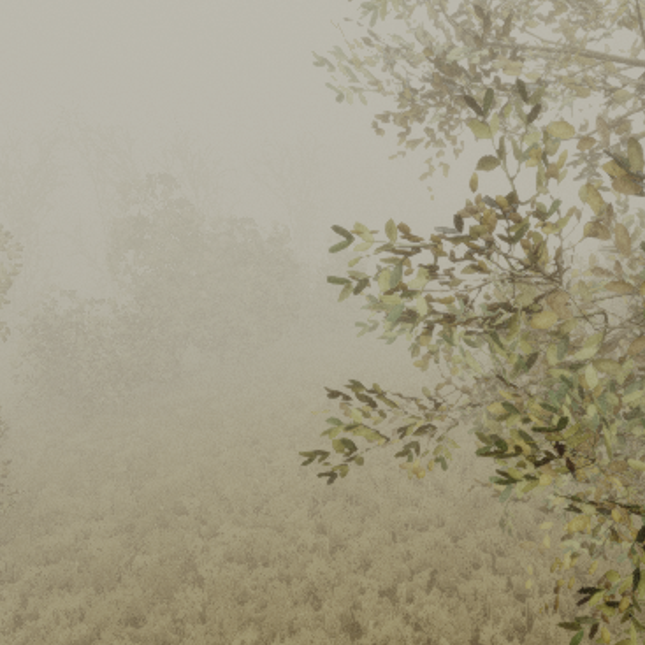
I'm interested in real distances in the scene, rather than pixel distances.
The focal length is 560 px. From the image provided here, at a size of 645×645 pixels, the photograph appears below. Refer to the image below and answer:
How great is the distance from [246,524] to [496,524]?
523 centimetres

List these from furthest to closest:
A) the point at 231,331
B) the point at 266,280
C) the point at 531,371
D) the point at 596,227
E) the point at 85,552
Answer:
the point at 231,331
the point at 266,280
the point at 85,552
the point at 531,371
the point at 596,227

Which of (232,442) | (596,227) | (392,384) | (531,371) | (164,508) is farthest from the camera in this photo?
(392,384)

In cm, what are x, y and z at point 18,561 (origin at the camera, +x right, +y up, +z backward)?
(-573, -457, -1232)

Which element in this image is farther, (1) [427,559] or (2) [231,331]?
(2) [231,331]

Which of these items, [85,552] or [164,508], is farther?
[164,508]

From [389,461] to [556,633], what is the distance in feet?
22.1

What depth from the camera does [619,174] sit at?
3638 mm

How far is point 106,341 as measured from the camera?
20412 mm

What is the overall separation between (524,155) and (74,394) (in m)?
19.3

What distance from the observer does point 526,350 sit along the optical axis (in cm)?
433

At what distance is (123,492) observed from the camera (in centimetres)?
1437

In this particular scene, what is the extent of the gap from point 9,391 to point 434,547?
19.2 metres

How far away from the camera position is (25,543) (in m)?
12.4

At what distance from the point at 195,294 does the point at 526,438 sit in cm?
1911

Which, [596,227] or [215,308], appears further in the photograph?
[215,308]

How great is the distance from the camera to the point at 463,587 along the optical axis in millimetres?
9248

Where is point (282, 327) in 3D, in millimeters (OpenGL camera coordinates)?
(-1472, -147, -23371)

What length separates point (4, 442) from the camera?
60.8 feet

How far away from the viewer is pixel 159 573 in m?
11.2

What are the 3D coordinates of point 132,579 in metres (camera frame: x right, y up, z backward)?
(-3.32, -4.62, -11.25)

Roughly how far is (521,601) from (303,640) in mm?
3647

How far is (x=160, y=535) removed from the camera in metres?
12.2
